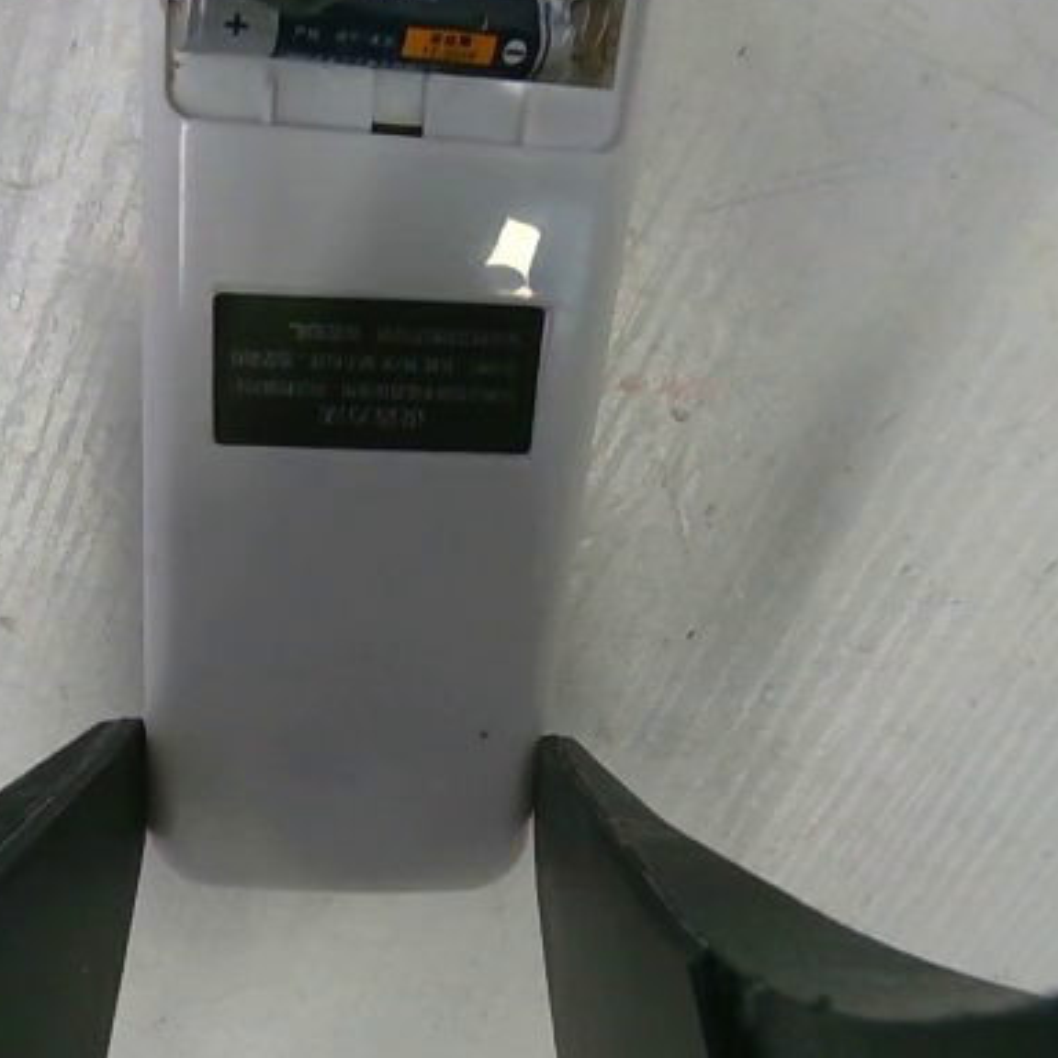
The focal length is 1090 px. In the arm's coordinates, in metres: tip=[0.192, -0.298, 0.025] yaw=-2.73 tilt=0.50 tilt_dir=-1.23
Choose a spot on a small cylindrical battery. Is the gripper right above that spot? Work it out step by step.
Small cylindrical battery: at (406, 15)
Going straight down, the gripper lands at: (335, 756)
Gap right in the picture: about 0.007 m
Gap up in the picture: about 0.089 m
Picture right, in the arm's axes = (cos(yaw), sin(yaw)) = (cos(-2.73), sin(-2.73)) = (-0.916, -0.400)
Picture up, in the arm's axes = (-sin(yaw), cos(yaw)) = (0.400, -0.916)
Move = gap right * picture right + gap up * picture up = 0.007 * (-0.916, -0.400) + 0.089 * (0.400, -0.916) = (0.029, -0.084) m
Goal = tip + move = (0.192, -0.298) + (0.029, -0.084) = (0.221, -0.382) m
Length of the move = sqrt(0.029^2 + (-0.084)^2) = 0.089 m
Lined up (within 0.02 m)? 0.089 >= 0.02, so no
